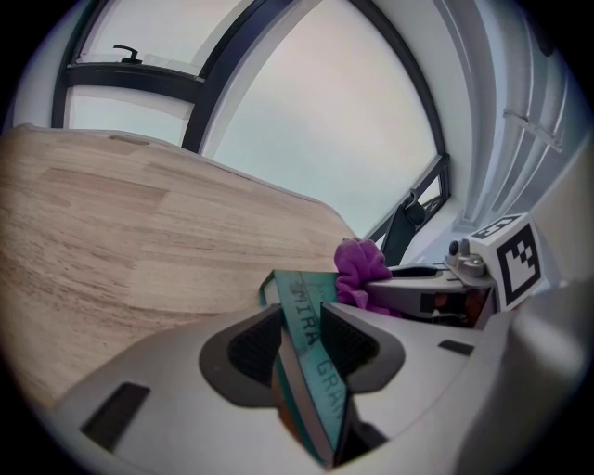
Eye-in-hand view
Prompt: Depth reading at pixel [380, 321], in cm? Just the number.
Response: 6.8

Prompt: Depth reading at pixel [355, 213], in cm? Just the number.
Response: 110.0

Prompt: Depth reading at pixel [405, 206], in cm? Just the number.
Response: 63.9

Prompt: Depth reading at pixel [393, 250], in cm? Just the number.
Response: 66.4

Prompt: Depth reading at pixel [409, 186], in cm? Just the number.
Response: 102.0

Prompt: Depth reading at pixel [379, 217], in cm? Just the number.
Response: 121.8

